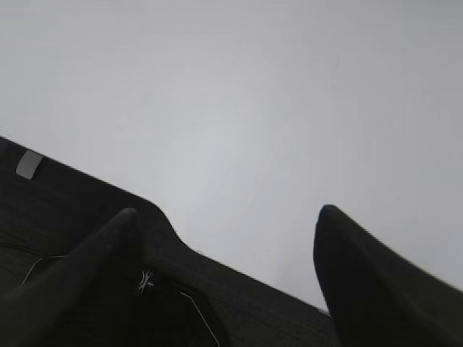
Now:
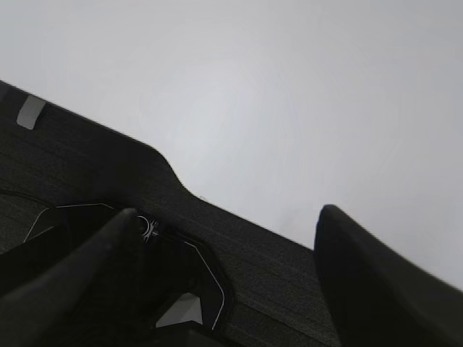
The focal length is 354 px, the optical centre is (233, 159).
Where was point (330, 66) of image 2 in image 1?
[316, 126]
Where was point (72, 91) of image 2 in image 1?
[77, 150]
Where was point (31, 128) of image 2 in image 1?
[30, 178]
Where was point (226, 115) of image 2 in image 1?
[221, 171]
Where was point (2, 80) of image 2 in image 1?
[12, 140]
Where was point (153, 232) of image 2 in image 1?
[148, 282]
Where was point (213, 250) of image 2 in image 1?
[209, 301]
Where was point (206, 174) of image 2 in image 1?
[202, 228]
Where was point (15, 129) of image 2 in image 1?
[14, 178]
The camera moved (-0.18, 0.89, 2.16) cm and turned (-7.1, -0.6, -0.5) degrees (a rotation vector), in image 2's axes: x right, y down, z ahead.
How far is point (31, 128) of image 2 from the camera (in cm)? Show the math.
Same point in image 1: (30, 178)
Lens distortion: small
Corrected for the turn = (30, 178) rotated by (7.1, 0.6, 0.5) degrees = (35, 132)
Shift in x = 35 - 31 = 4 px, too small to triangulate
Depth by eye ~ 103.4 cm
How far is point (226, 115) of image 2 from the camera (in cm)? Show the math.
Same point in image 1: (221, 171)
Lens distortion: small
Corrected for the turn = (221, 171) rotated by (7.1, 0.6, 0.5) degrees = (225, 127)
Shift in y = 127 - 115 = 12 px
Pixels from centre = 127 - 159 = -32 px
Depth = (focal length * move down - pixels from centre * move ahead) / shift = (354 * 0.89 - (-32) * 2.16) / 12 = (315.06 - (-69.12)) / 12 = 384.18 / 12 = 32.0 cm
